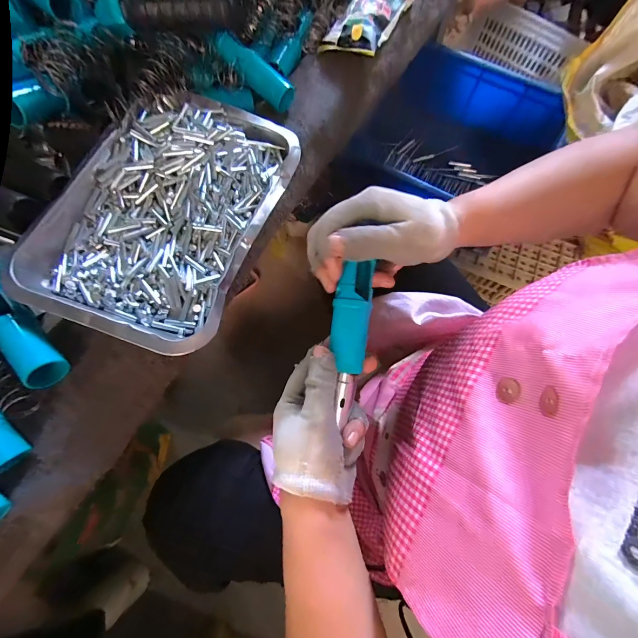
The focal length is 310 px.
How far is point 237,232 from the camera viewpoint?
297 mm

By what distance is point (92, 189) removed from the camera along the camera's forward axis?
29.5 cm

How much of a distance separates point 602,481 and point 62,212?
424mm

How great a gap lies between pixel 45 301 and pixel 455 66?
0.78 metres

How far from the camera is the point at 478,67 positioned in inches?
24.64

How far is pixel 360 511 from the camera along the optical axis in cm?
37.1

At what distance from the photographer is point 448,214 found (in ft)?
0.82

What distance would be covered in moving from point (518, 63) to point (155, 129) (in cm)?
127.2

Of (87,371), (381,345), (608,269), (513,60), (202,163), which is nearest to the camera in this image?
(608,269)

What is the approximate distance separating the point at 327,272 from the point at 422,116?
65.2 cm

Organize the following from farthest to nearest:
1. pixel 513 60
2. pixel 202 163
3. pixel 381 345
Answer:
pixel 513 60 > pixel 381 345 > pixel 202 163

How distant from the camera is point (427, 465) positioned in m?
0.22

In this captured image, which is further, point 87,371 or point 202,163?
point 202,163

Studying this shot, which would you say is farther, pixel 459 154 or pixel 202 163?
pixel 459 154

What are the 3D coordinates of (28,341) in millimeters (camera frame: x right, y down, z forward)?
(-224, 17, 239)

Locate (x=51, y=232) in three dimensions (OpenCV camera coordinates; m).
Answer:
(-0.234, -0.075, 0.273)

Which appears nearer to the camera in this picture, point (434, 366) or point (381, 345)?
point (434, 366)

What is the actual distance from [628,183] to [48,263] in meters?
0.48

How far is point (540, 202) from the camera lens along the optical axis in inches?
10.63

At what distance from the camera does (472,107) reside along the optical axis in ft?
2.21

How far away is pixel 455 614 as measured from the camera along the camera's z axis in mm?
162

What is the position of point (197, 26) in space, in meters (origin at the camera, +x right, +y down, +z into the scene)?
(-0.120, -0.289, 0.315)

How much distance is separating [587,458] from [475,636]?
0.10 meters
